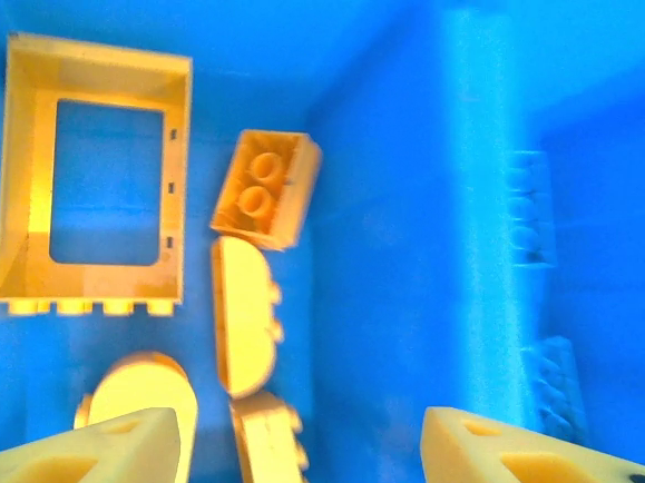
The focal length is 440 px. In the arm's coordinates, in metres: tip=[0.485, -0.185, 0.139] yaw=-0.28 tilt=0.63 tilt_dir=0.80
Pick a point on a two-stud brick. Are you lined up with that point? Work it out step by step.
Two-stud brick: pixel (264, 187)
Going straight down, the gripper lands at: (229, 377)
Gap right in the picture: about 0.014 m
Gap up in the picture: about 0.080 m
Picture right, in the arm's axes = (cos(yaw), sin(yaw)) = (cos(-0.28), sin(-0.28)) = (0.961, -0.276)
Picture up, in the arm's axes = (-sin(yaw), cos(yaw)) = (0.276, 0.961)
Move = gap right * picture right + gap up * picture up = 0.014 * (0.961, -0.276) + 0.080 * (0.276, 0.961) = (0.036, 0.073) m
Target = tip + move = (0.485, -0.185) + (0.036, 0.073) = (0.521, -0.112) m
Distance to move = sqrt(0.036^2 + 0.073^2) = 0.081 m
Lined up (within 0.02 m)? 0.081 >= 0.02, so no
